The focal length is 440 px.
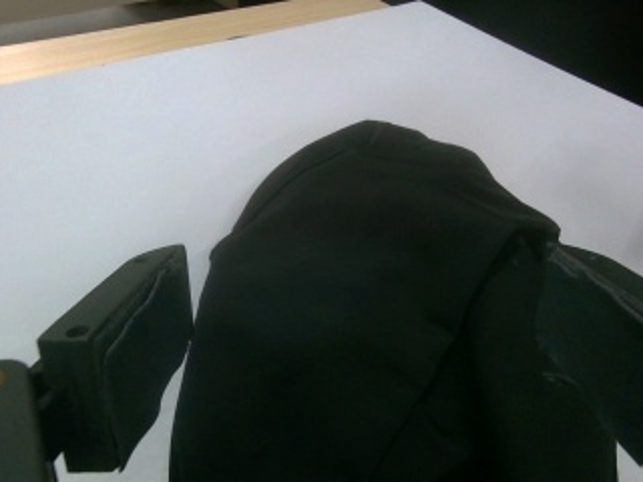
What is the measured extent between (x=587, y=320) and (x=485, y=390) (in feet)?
0.21

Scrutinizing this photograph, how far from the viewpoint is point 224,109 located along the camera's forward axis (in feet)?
1.03

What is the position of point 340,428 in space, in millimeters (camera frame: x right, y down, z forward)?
(6, 54, 126)

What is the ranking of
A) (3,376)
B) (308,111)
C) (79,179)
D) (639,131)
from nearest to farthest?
(3,376), (79,179), (308,111), (639,131)

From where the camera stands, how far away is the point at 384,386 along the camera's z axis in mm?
135

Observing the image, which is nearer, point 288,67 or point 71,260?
point 71,260

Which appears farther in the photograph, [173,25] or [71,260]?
[173,25]

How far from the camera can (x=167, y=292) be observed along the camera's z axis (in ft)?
0.27

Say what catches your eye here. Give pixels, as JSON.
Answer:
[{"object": "black cloth", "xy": [366, 280]}]

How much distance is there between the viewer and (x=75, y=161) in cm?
25.4

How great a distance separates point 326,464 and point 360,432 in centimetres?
1.3

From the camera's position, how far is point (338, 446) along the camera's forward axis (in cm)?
12.3

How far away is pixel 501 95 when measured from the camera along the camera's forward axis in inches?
15.75

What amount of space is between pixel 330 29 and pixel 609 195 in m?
0.30

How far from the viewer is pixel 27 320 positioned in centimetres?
18.4

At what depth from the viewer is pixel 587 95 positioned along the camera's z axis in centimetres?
42.7

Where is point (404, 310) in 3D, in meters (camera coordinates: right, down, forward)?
(0.029, 0.024, 0.154)

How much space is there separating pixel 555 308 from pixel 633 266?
233 mm
